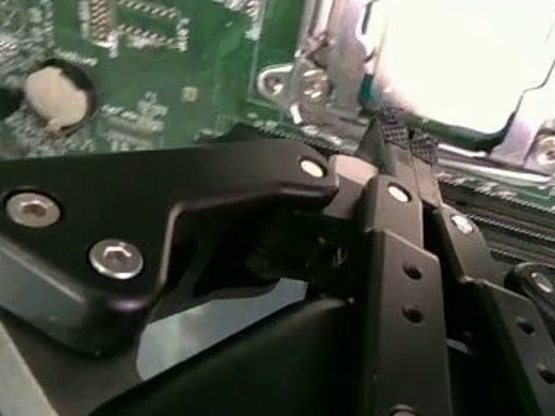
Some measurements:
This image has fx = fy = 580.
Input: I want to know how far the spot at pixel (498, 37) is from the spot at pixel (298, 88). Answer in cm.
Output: 5.6 centimetres
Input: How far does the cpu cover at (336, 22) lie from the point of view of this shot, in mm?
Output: 151 millimetres
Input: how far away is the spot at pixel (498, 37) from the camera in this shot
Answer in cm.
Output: 14.1 centimetres
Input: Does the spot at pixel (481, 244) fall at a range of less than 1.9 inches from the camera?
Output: nope
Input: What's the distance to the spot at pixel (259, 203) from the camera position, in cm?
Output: 10.0 centimetres
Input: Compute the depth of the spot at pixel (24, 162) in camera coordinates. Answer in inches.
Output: 3.2 inches
